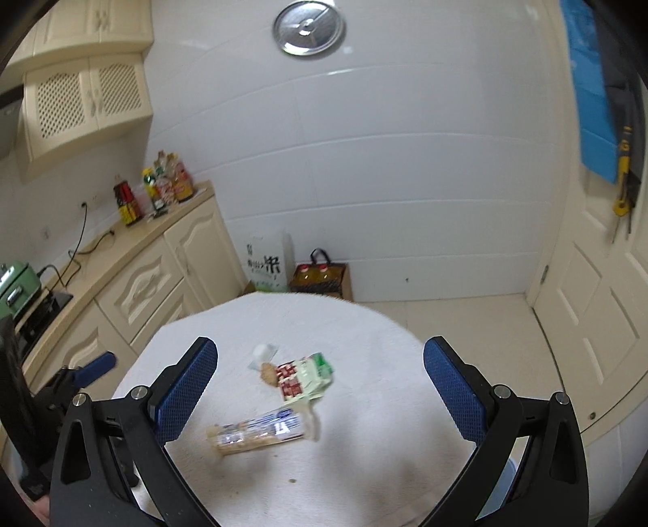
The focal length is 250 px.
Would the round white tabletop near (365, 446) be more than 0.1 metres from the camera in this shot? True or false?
True.
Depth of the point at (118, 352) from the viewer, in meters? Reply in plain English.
The camera sees the point at (118, 352) at a depth of 0.605 metres.
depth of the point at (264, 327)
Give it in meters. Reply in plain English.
The point at (264, 327) appears at a camera distance of 0.403 metres.
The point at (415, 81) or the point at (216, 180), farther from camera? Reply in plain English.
Between the point at (216, 180) and the point at (415, 81), the one that lies farther from the camera is the point at (216, 180).
